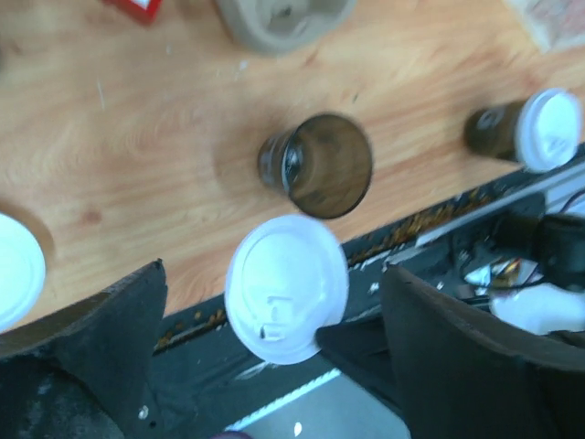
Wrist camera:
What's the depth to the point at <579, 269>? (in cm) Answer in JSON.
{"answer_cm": 45.8}

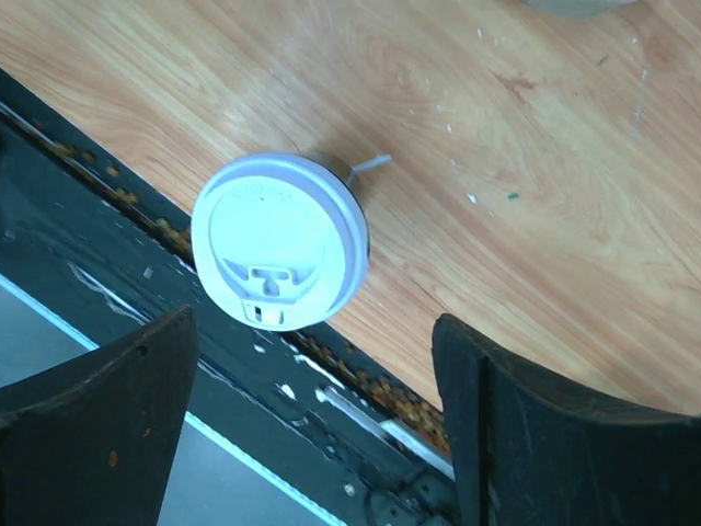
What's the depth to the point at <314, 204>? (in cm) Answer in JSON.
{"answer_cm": 20.8}

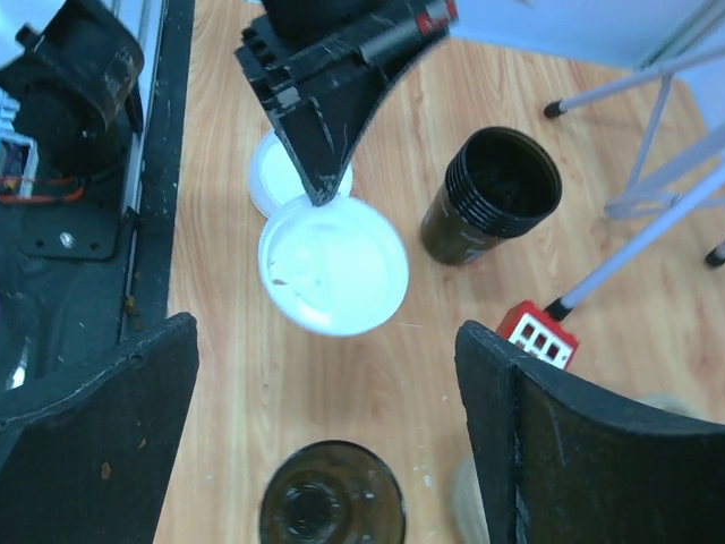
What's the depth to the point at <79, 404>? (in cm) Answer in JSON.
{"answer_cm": 8.3}

